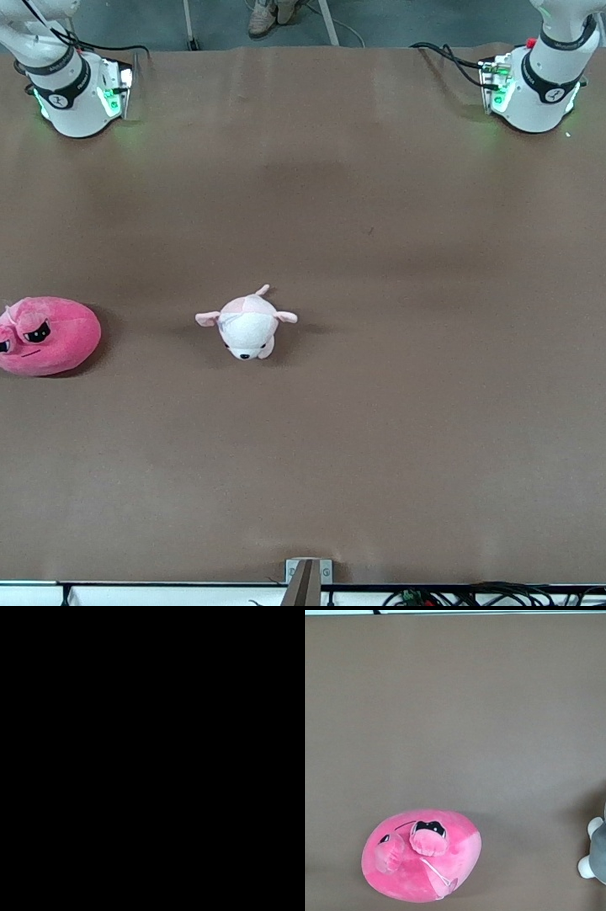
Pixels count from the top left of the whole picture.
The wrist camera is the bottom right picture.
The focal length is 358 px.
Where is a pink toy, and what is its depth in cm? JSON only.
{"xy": [422, 854], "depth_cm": 47.3}
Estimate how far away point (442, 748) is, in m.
0.65
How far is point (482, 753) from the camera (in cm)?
65.1
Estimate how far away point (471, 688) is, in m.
0.65
